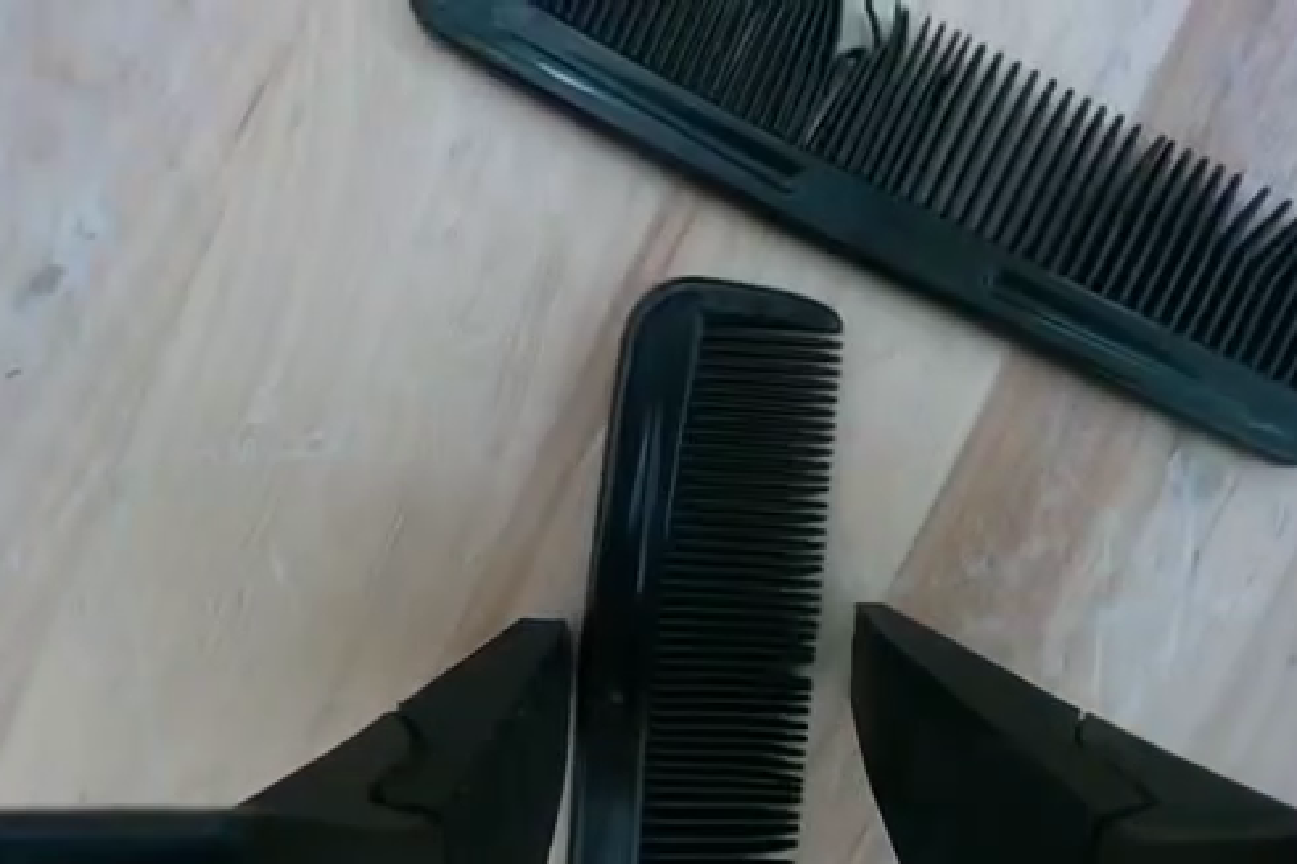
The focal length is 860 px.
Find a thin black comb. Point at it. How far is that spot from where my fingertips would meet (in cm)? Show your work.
Where the fingertips would meet: pixel (704, 634), depth ~ 11.0 cm
Thin black comb: pixel (719, 437), depth ~ 9.4 cm
Ahead = object depth - fingertip depth = 9.4 - 11.0 = -1.6 cm
Right of the fingertips ~ 0.0 cm
Down from the fingertips ~ -2.4 cm
Total distance = sqrt(ahead**2 + right**2 + down**2) = sqrt((-1.6)**2 + 0.0**2 + (-2.4)**2) = 2.9 cm
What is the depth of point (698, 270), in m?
0.093
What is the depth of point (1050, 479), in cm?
9.9
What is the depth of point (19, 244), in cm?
9.1
